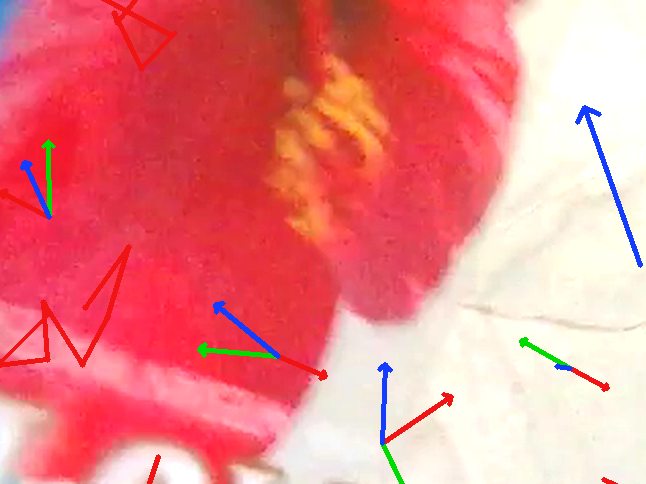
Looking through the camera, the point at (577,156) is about 3.9 inches away.
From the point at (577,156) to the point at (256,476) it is 2.1 inches.
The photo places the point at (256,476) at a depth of 3.5 inches.
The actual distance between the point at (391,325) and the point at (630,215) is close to 1.2 inches.
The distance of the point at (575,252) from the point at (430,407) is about 1.0 inches.
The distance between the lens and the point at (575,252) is 3.7 inches.
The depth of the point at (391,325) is 3.6 inches.
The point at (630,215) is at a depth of 3.7 inches.
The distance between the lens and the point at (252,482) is 3.5 inches.
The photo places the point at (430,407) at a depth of 3.6 inches.
